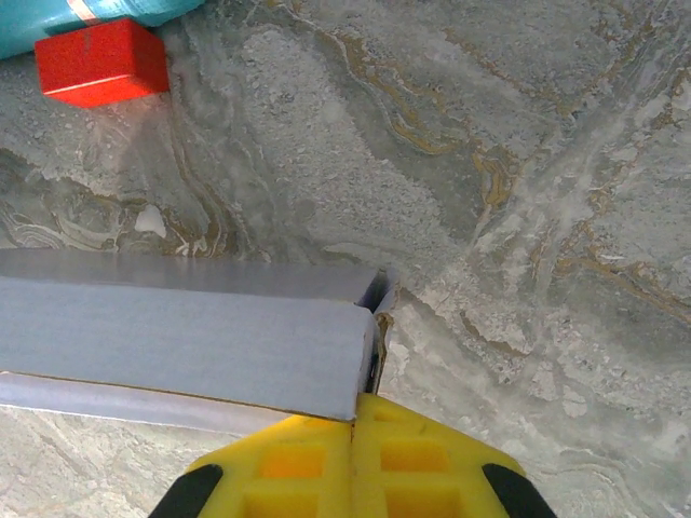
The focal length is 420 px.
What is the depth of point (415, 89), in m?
0.22
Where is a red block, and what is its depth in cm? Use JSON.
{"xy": [99, 62], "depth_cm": 22.0}
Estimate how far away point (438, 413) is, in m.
0.23
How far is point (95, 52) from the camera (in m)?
0.22
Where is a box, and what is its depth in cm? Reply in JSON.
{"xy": [184, 340], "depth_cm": 9.4}
